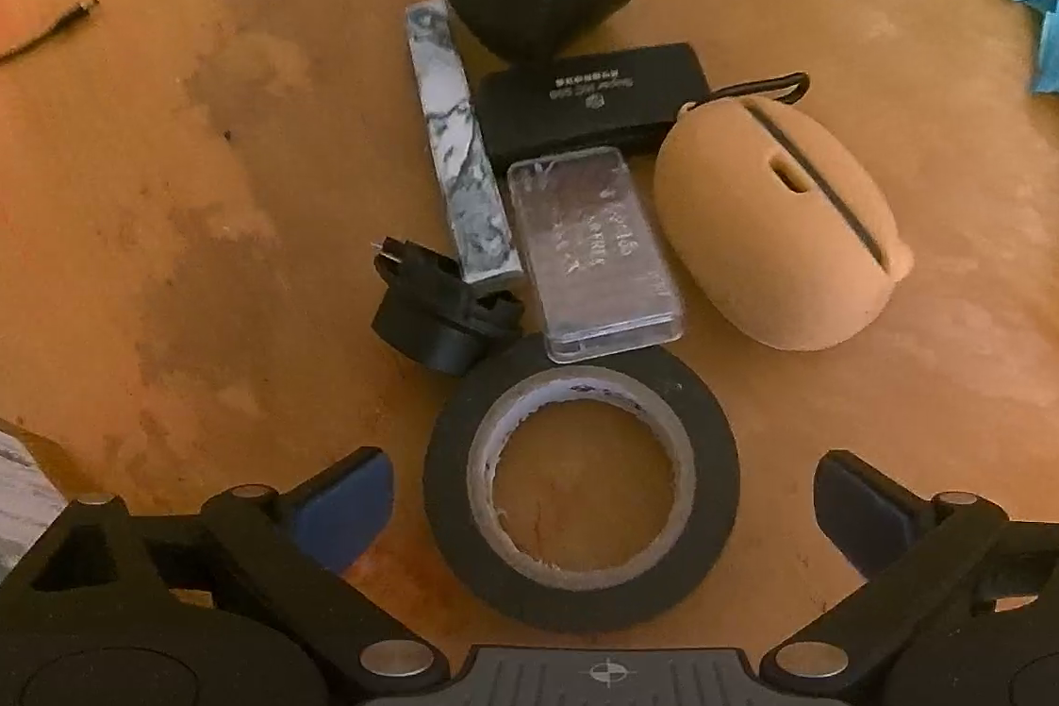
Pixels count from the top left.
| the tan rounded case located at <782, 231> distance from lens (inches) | 6.2 |
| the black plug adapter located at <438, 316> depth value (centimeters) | 16.3 |
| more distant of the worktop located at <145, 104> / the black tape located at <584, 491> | worktop |
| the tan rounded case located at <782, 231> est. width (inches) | 2.8 |
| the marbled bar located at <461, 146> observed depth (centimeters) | 20.1 |
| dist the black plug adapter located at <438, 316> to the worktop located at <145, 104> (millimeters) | 178 |
